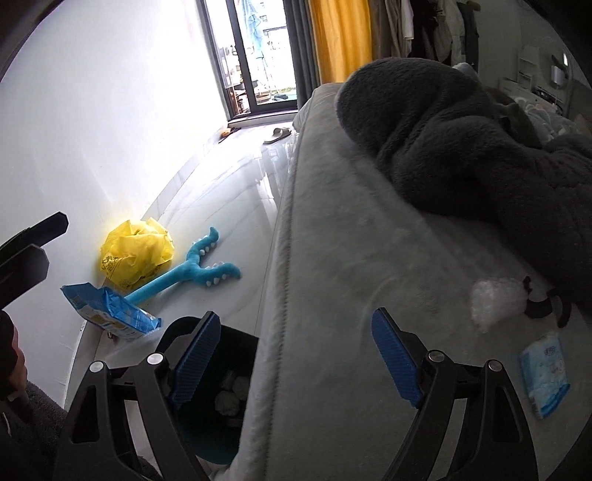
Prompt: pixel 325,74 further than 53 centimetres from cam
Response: yes

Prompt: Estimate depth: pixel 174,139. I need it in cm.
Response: 118.6

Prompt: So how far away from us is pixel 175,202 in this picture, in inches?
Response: 46.2

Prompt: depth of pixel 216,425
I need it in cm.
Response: 40.2

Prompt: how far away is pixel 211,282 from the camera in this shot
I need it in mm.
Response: 734

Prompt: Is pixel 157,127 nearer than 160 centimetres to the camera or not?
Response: yes

